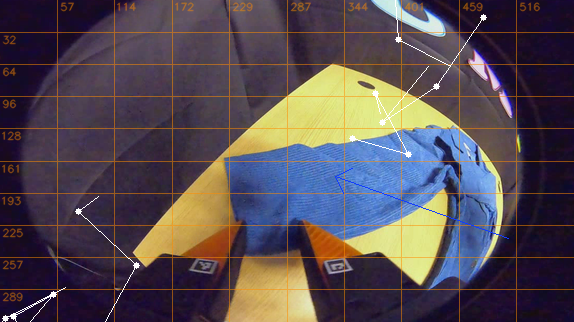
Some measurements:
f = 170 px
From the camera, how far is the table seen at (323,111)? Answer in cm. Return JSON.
{"value_cm": 31.4}

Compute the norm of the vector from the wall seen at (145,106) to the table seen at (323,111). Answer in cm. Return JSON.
{"value_cm": 50.1}

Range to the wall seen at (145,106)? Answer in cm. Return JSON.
{"value_cm": 34.5}

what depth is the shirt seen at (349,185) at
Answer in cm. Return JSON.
{"value_cm": 19.4}

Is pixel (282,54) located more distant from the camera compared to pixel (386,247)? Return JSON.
{"value": true}

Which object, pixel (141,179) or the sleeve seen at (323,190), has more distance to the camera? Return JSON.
{"value": "pixel (141,179)"}

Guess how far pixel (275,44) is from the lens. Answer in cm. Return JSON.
{"value_cm": 50.3}

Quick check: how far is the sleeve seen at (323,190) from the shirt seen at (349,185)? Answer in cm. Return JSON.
{"value_cm": 3.4}

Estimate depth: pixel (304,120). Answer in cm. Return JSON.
{"value_cm": 28.9}

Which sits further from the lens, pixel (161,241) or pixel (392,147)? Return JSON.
{"value": "pixel (392,147)"}

